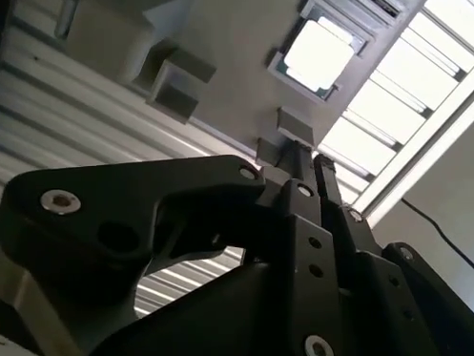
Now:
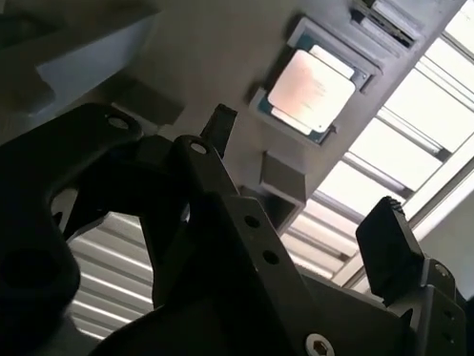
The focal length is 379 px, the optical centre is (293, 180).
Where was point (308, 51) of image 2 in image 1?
[316, 21]
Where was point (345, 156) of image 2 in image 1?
[345, 112]
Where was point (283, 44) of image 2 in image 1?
[297, 15]
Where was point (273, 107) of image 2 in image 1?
[288, 67]
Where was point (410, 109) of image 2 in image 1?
[398, 72]
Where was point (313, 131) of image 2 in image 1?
[320, 88]
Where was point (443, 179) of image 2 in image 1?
[426, 135]
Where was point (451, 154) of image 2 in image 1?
[433, 111]
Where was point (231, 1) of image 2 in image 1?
out of view
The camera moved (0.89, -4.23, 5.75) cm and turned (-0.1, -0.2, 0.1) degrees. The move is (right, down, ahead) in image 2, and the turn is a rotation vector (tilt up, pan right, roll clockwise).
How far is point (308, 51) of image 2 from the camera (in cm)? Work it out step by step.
Same point in image 1: (316, 21)
Lens distortion: small
With the camera's turn undone = (316, 21) rotated by (0.1, 0.2, -0.1) degrees = (317, 20)
Shift in y = 20 - 51 = -31 px
Pixels from centre = 20 - 180 = -160 px
Depth = (focal length * move down - pixels from centre * move ahead) / shift = (379 * (-4.23) - (-160) * 5.75) / (-31) = (-1603.17 - (-920)) / (-31) = -683.17 / (-31) = 22.0 cm
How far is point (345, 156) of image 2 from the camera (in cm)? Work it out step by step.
Same point in image 1: (345, 112)
Lens distortion: small
With the camera's turn undone = (345, 112) rotated by (0.1, 0.2, -0.1) degrees = (346, 111)
Shift in y = 111 - 156 = -45 px
Pixels from centre = 111 - 180 = -69 px
Depth = (focal length * move down - pixels from centre * move ahead) / shift = (379 * (-4.23) - (-69) * 5.75) / (-45) = (-1603.17 - (-396.75)) / (-45) = -1206.42 / (-45) = 26.8 cm
